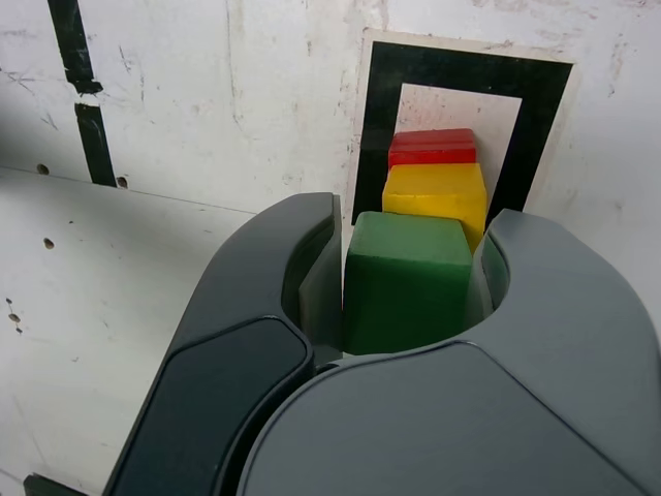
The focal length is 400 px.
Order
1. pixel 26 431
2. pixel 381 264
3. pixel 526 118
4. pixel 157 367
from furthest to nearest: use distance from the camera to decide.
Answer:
pixel 26 431 > pixel 157 367 > pixel 526 118 > pixel 381 264

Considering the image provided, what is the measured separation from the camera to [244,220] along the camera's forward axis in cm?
27.7

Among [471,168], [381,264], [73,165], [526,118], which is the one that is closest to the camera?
[381,264]

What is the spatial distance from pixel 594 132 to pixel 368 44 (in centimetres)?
12.4

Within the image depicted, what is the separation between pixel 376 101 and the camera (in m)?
0.22

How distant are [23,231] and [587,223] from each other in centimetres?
41.2

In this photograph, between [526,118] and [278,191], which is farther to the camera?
[278,191]

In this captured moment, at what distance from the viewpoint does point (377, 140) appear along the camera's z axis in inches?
9.08

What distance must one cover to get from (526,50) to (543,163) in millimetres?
59

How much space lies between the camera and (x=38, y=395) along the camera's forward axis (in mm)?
447

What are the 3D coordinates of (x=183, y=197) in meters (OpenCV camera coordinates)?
(-0.100, -0.035, 0.279)

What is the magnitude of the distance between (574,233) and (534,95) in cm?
8.4

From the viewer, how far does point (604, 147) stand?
0.21 m

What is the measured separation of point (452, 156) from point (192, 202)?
0.18 meters

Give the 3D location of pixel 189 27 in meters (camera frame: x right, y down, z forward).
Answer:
(-0.077, -0.123, 0.223)

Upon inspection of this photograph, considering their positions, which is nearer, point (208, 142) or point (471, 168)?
point (471, 168)

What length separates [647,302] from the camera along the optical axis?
0.24 metres

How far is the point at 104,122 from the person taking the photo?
0.26 meters

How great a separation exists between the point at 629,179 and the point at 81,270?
392 mm

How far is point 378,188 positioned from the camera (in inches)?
9.64

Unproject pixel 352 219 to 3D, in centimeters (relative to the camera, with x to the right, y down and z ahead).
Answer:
(1.6, -1.8, 25.9)

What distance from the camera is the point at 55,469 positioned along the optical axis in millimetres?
528

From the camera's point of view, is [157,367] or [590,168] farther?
[157,367]
